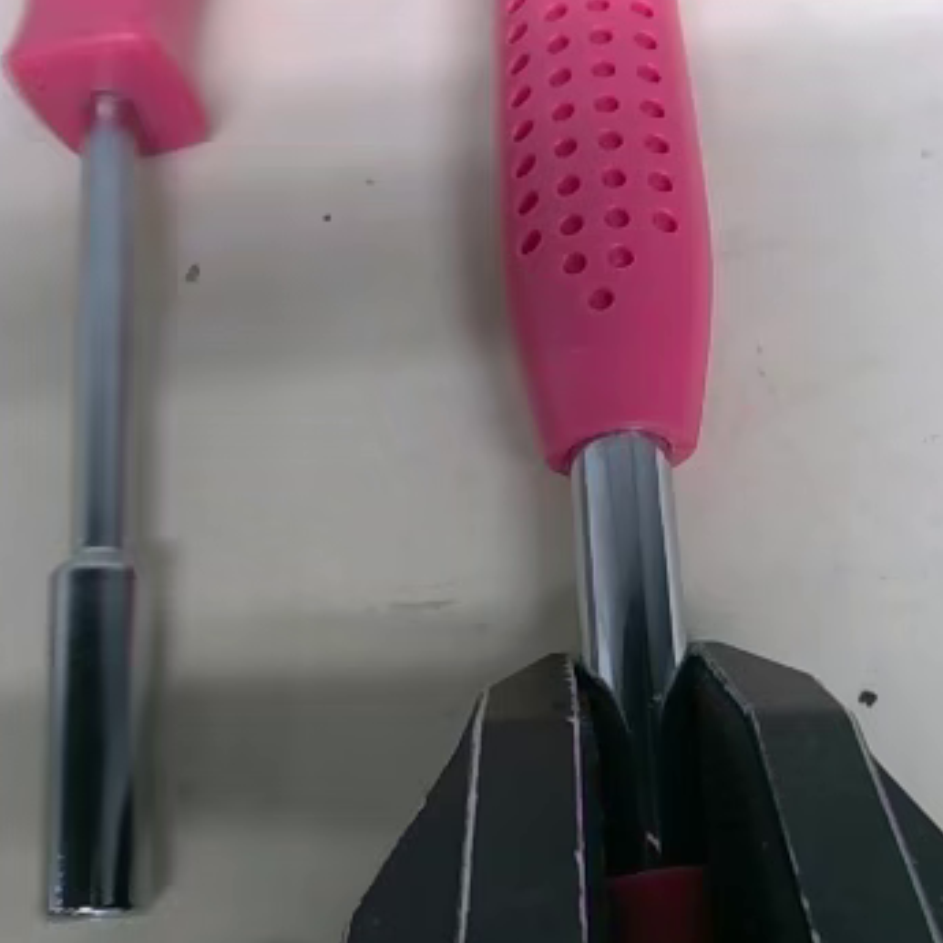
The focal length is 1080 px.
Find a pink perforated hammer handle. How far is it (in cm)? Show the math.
Pixel: (597, 129)
Endpoints: (506, 220), (702, 208)
Size in the image = √((702 - 506)² + (220 - 208)²) = 196 px
Physical size ≈ 1.9 cm
Distance from the camera = focal length × physical size / size in the image = 1080 × 1.9 / 196 = 10.5 cm
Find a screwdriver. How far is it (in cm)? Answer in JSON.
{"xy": [99, 56], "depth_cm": 11.4}
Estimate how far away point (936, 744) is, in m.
0.100
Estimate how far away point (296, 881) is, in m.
0.100
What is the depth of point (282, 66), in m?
0.129
